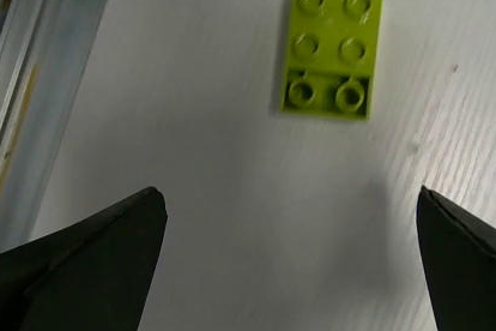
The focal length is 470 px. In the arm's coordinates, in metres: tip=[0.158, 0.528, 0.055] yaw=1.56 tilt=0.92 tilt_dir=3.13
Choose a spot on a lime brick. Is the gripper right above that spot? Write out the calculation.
Lime brick: at (332, 65)
Spot straight below the gripper: (293, 193)
Offset right in the image ≈ 0.015 m
Offset up in the image ≈ 0.046 m
Image right, in the arm's axes = (cos(yaw), sin(yaw)) = (cos(1.56), sin(1.56)) = (0.011, 1.000)
Image up, in the arm's axes = (-sin(yaw), cos(yaw)) = (-1.000, 0.011)
Move = offset right · image right + offset up · image up = 0.015 · (0.011, 1.000) + 0.046 · (-1.000, 0.011) = (-0.046, 0.016) m
Goal = tip + move = (0.158, 0.528) + (-0.046, 0.016) = (0.112, 0.544) m
Distance to move = √((-0.046)² + 0.016²) = 0.049 m
Lined up (within 0.02 m)? 0.049 ≥ 0.02, so no
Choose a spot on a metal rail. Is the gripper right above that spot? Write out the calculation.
Metal rail: at (35, 32)
Spot straight below the gripper: (293, 193)
Offset right in the image ≈ -0.104 m
Offset up in the image ≈ 0.063 m
Image right, in the arm's axes = (cos(yaw), sin(yaw)) = (cos(1.56), sin(1.56)) = (0.011, 1.000)
Image up, in the arm's axes = (-sin(yaw), cos(yaw)) = (-1.000, 0.011)
Move = offset right · image right + offset up · image up = -0.104 · (0.011, 1.000) + 0.063 · (-1.000, 0.011) = (-0.064, -0.103) m
Goal = tip + move = (0.158, 0.528) + (-0.064, -0.103) = (0.094, 0.425) m
Distance to move = √((-0.064)² + (-0.103)²) = 0.121 m
Lined up (within 0.02 m)? 0.121 ≥ 0.02, so no
